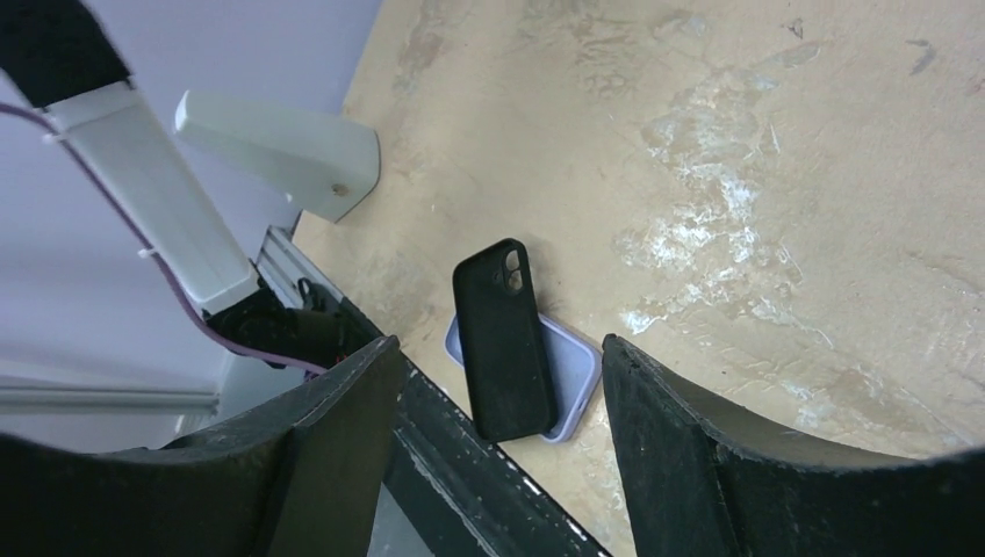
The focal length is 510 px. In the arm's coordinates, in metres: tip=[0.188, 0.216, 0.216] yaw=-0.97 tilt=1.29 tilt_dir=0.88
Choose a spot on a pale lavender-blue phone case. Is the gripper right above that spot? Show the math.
Pale lavender-blue phone case: at (573, 354)
Going straight down, the gripper lands at: (735, 423)
Error right in the picture: about -0.102 m
Error up in the picture: about 0.056 m
Picture right, in the arm's axes = (cos(yaw), sin(yaw)) = (cos(-0.97), sin(-0.97)) = (0.565, -0.825)
Picture up, in the arm's axes = (-sin(yaw), cos(yaw)) = (0.825, 0.565)
Move = error right * picture right + error up * picture up = -0.102 * (0.565, -0.825) + 0.056 * (0.825, 0.565) = (-0.011, 0.116) m
Target = tip + move = (0.188, 0.216) + (-0.011, 0.116) = (0.177, 0.332) m
Distance to move = sqrt((-0.011)^2 + 0.116^2) = 0.117 m
Lined up (within 0.02 m)? 0.117 >= 0.02, so no
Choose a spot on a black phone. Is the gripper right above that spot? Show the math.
Black phone: at (504, 351)
Going straight down, the gripper lands at: (735, 423)
Error right in the picture: about -0.158 m
Error up in the picture: about 0.065 m
Picture right, in the arm's axes = (cos(yaw), sin(yaw)) = (cos(-0.97), sin(-0.97)) = (0.565, -0.825)
Picture up, in the arm's axes = (-sin(yaw), cos(yaw)) = (0.825, 0.565)
Move = error right * picture right + error up * picture up = -0.158 * (0.565, -0.825) + 0.065 * (0.825, 0.565) = (-0.036, 0.167) m
Target = tip + move = (0.188, 0.216) + (-0.036, 0.167) = (0.152, 0.383) m
Distance to move = sqrt((-0.036)^2 + 0.167^2) = 0.171 m
Lined up (within 0.02 m)? 0.171 >= 0.02, so no
